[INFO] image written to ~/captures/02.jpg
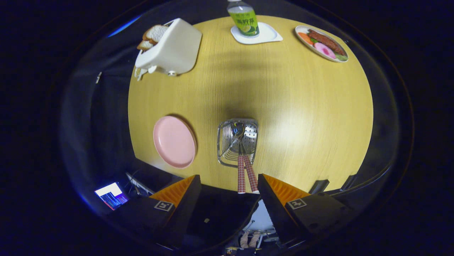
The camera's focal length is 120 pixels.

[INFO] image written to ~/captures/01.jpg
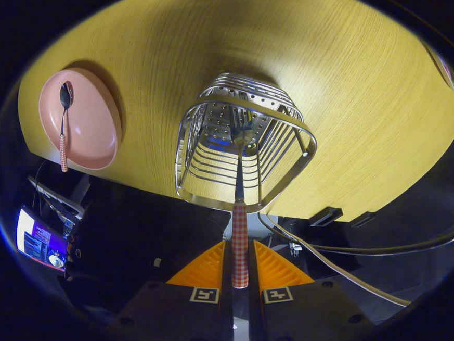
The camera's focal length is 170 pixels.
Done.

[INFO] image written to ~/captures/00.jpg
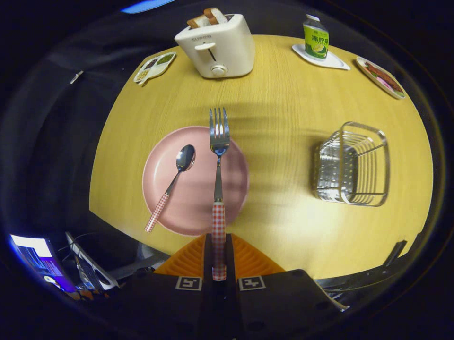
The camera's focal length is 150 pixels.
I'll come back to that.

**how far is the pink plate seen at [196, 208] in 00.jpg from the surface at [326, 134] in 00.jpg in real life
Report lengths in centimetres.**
27.8cm

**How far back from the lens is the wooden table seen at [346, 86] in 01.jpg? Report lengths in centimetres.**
12.9cm

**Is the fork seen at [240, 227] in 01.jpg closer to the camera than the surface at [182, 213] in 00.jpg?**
Yes

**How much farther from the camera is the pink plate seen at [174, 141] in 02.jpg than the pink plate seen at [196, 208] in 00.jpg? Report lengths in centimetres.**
13.4cm

